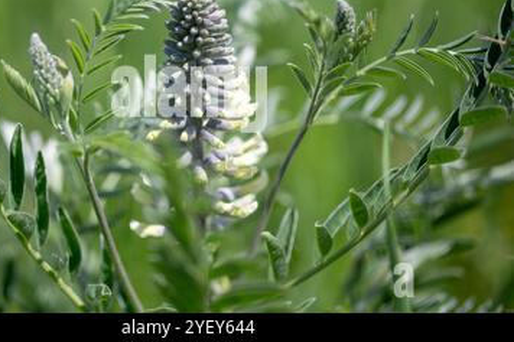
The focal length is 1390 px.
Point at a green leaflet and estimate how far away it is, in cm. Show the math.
Location: (41, 198)
Endpoints: (39, 152), (44, 243)
Size in the image = √((44 - 39)² + (243 - 152)²) = 91 px
True size ≈ 2.2 cm
Depth = focal length · true size / size in the image = 1390 · 2.2 / 91 = 33.6 cm
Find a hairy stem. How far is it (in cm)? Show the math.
Location: (289, 159)
Endpoints: (250, 250), (324, 61)
Size in the image = √((324 - 250)² + (250 - 61)²) = 203 px
True size ≈ 4.9 cm
Depth = focal length · true size / size in the image = 1390 · 4.9 / 203 = 33.6 cm
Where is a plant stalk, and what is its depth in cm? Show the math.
Location: (104, 225)
Endpoints: (65, 120), (137, 312)
Size in the image = √((137 - 65)² + (312 - 120)²) = 205 px
True size ≈ 4.7 cm
Depth = focal length · true size / size in the image = 1390 · 4.7 / 205 = 31.9 cm
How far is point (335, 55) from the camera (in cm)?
32.7
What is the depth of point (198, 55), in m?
0.331
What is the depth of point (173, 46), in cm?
33.6
